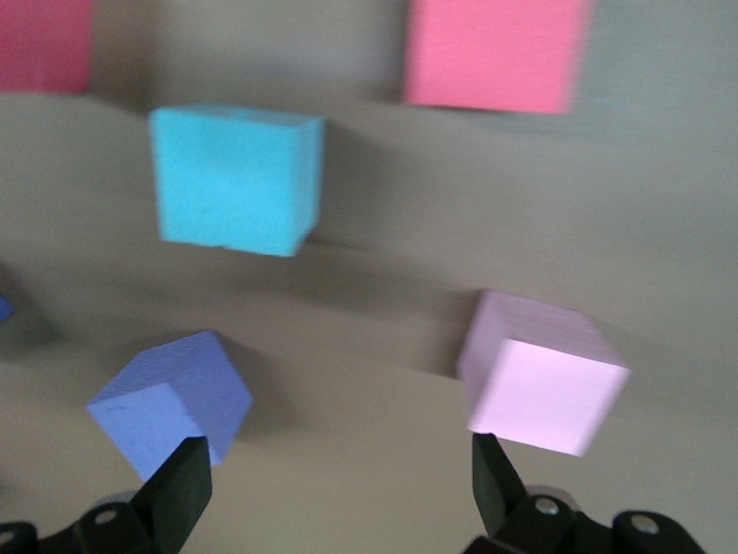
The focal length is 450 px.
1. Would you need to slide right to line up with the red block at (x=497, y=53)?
Yes.
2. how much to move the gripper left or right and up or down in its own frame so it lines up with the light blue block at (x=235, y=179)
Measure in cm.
Shift 4.9 cm left and 9.9 cm up.
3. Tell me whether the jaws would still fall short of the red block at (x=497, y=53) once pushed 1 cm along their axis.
Yes.
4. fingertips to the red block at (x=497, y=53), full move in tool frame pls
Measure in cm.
Move 5.9 cm right, 14.4 cm up and 2.3 cm forward.
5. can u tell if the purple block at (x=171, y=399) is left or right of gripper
My answer: left.
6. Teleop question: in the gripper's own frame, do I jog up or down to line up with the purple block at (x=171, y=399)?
It's down.
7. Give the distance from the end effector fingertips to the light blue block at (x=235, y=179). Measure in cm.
I estimate 12.1 cm.
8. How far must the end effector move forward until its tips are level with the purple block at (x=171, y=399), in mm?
Around 91 mm to go.
